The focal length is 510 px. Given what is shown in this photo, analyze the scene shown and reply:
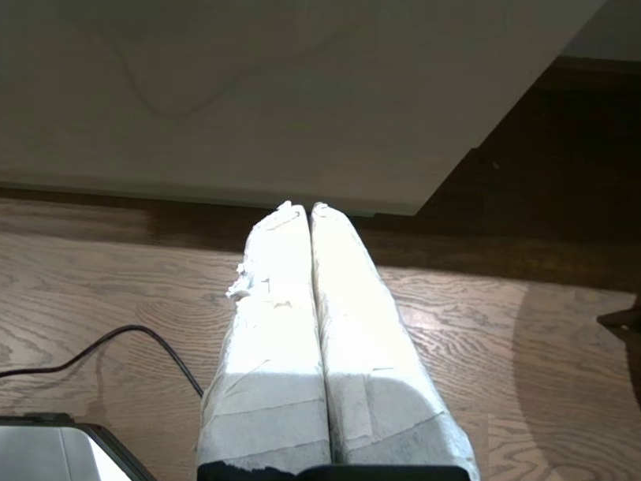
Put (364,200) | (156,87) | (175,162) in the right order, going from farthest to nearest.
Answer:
(364,200), (175,162), (156,87)

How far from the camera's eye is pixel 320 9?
41.2 centimetres

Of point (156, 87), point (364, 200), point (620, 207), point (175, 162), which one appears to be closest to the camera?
point (156, 87)

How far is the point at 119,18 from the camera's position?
1.389ft

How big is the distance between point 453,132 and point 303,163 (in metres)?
0.194

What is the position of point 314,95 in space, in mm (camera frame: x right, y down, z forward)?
(-9, -148, 529)

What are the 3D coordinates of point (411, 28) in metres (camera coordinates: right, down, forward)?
(0.073, -0.173, 0.433)

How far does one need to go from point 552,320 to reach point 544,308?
23 mm

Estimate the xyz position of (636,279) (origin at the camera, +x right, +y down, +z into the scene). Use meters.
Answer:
(0.552, 0.070, 0.962)

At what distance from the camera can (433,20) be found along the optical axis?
42.5 cm

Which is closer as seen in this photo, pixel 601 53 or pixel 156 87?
pixel 156 87

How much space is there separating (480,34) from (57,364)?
30.61 inches

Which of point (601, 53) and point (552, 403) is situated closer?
point (552, 403)

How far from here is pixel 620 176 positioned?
101.7 cm

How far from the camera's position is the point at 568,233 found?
970 mm

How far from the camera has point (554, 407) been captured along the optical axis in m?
0.879

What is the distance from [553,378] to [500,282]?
0.582 ft

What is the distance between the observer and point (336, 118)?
572mm

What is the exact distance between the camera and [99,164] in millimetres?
717

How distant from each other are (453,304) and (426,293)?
4.9 centimetres

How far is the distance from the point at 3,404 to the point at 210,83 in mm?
649

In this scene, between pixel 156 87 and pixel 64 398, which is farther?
pixel 64 398

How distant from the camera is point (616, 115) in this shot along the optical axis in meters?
1.055
